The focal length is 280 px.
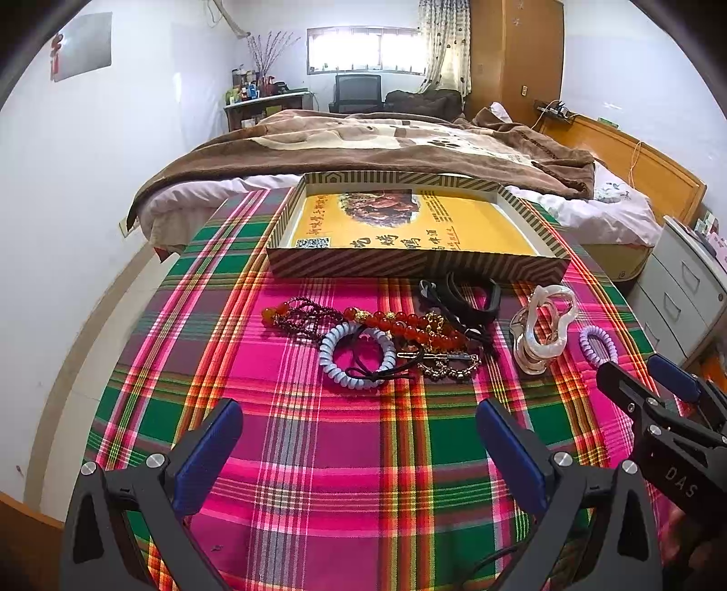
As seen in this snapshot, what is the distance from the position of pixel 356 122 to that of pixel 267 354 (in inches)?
57.06

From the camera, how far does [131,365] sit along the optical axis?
187 millimetres

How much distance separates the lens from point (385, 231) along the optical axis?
31.6 cm

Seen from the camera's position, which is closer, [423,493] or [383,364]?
[423,493]

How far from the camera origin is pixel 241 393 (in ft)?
0.58

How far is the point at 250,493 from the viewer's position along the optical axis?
0.13m

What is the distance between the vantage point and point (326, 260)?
24.7 cm

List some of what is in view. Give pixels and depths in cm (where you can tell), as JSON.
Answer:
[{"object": "pale blue coiled hair tie", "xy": [357, 354]}, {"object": "shallow cardboard tray", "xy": [408, 266], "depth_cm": 25.3}, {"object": "woven plaid cloth", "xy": [346, 436], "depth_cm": 16.0}]

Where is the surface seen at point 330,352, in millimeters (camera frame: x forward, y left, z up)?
(190, 21, -23)

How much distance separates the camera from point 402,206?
36.8cm

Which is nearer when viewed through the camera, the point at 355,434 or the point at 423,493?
the point at 423,493

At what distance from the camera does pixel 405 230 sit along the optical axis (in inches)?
12.59

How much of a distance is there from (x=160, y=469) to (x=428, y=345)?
0.18 metres

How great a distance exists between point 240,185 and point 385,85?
2.37 meters

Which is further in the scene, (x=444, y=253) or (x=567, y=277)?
(x=567, y=277)

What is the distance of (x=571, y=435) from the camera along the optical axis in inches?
5.81

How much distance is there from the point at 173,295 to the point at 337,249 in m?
0.18

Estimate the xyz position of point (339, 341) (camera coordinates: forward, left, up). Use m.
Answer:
(0.211, 0.016, -0.018)
